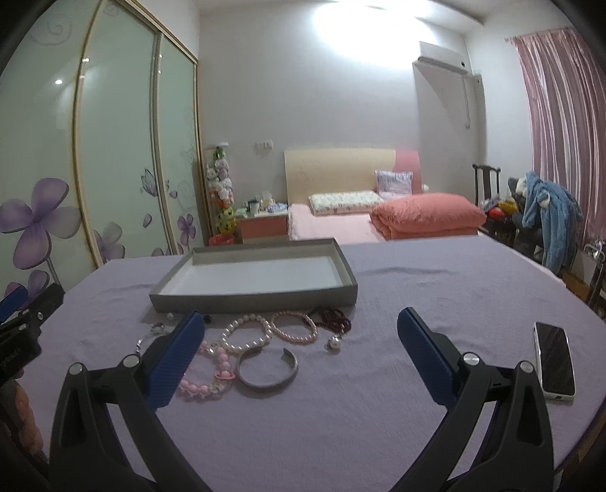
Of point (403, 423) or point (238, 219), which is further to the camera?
point (238, 219)

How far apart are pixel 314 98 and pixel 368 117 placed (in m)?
0.593

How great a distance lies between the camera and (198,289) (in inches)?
15.19

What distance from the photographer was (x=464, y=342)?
0.710 ft

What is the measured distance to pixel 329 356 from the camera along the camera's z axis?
237 millimetres

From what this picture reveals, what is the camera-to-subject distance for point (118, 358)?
0.211 meters

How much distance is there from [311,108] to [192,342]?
2.435 m

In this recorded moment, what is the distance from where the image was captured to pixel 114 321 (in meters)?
0.286

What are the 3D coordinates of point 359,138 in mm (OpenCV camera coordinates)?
(587, -1122, 2170)

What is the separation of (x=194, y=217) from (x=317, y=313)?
2.015m

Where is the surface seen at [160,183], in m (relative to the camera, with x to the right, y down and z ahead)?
(-1.019, -0.457, 1.403)

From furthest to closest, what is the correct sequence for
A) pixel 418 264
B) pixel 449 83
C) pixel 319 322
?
pixel 449 83 > pixel 418 264 > pixel 319 322

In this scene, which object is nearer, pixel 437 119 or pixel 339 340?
pixel 339 340

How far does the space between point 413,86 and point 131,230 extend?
296.9cm

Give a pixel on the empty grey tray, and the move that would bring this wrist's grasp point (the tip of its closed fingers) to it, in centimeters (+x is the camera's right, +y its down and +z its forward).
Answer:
(257,298), offset (-6.3, 3.4, 18.0)

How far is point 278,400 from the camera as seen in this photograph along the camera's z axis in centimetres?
18.5

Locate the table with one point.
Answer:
(416, 303)

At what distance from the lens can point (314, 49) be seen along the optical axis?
5.876 ft

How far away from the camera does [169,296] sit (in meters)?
0.305
